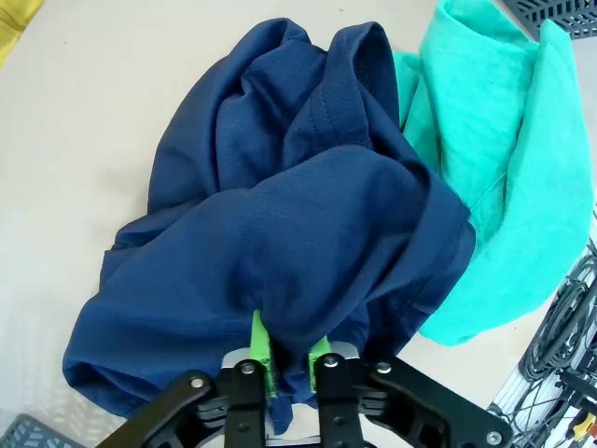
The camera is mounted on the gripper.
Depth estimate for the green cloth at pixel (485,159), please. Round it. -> That's 0.14m.
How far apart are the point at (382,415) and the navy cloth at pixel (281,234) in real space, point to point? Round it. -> approx 0.07m
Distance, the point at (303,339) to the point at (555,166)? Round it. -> Just about 0.15m.
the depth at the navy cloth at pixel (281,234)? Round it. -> Somewhere near 0.12m.
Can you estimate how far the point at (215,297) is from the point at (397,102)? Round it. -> Just about 0.12m.
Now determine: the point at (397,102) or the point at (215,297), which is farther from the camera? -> The point at (397,102) is the more distant one.
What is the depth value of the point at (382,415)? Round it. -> It's 0.10m away.
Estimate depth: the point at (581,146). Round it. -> It's 0.14m away.
